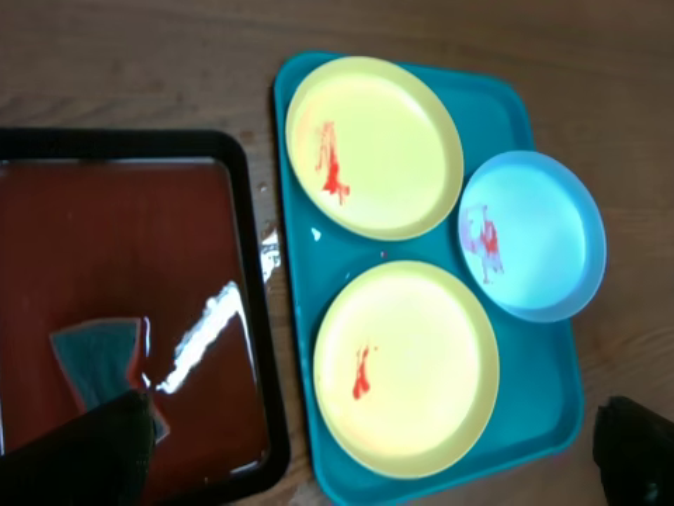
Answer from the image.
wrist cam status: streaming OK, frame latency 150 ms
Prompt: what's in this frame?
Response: A teal tray with two yellow plates and a light-blue dish, all smeared with red, sits on a wooden surface next to a black-rimmed tray of reddish-brown liquid with a green and red sponge-like piece in it.

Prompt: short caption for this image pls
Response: Red-smeared dishes beside a liquid-filled tray

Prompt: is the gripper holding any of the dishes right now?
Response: No, none of them.

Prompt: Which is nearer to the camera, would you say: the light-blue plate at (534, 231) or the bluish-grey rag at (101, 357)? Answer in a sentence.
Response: Comparing the light-blue plate at (534, 231) and the bluish-grey rag at (101, 357), the smaller distance from the camera belongs to the bluish-grey rag.

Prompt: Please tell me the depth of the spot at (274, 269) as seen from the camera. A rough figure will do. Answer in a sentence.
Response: The distance from the camera to the spot at (274, 269) is 394 millimetres.

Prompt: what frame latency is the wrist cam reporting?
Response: 150 ms

